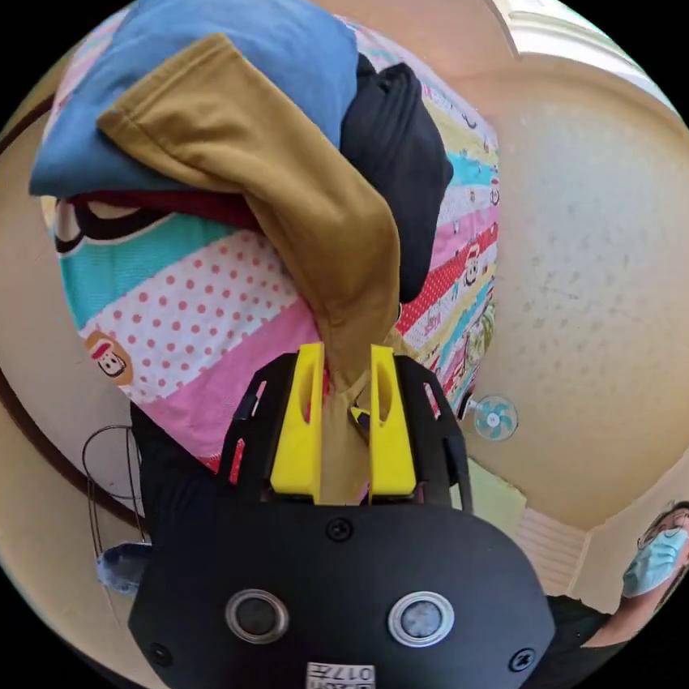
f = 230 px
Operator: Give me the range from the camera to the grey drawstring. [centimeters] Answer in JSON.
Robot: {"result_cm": null}
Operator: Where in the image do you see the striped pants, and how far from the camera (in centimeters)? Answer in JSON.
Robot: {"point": null, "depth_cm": null}
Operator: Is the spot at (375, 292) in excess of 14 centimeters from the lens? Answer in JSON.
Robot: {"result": true}
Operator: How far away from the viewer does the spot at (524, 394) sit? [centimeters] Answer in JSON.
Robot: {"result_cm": 151.9}
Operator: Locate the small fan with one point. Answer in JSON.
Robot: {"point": [495, 418]}
